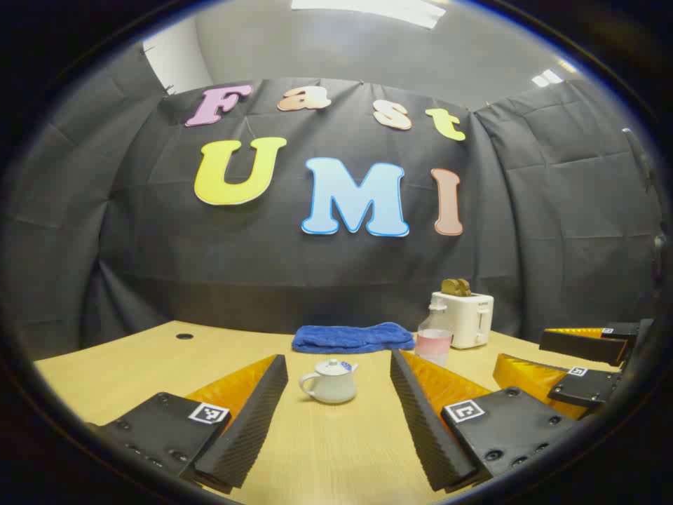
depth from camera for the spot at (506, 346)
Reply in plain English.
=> Seen from the camera, the spot at (506, 346) lies at a depth of 45.6 centimetres.
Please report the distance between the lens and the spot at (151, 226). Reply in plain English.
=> In this image, the depth of the spot at (151, 226) is roughly 65.8 centimetres.
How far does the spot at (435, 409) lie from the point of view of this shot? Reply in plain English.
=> In camera coordinates, the spot at (435, 409) has a depth of 6.5 centimetres.
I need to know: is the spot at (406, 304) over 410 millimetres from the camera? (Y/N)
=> Y
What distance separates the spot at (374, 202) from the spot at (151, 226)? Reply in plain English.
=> Measured point to point, the spot at (374, 202) and the spot at (151, 226) are 88.0 centimetres apart.
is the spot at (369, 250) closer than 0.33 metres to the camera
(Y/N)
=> N
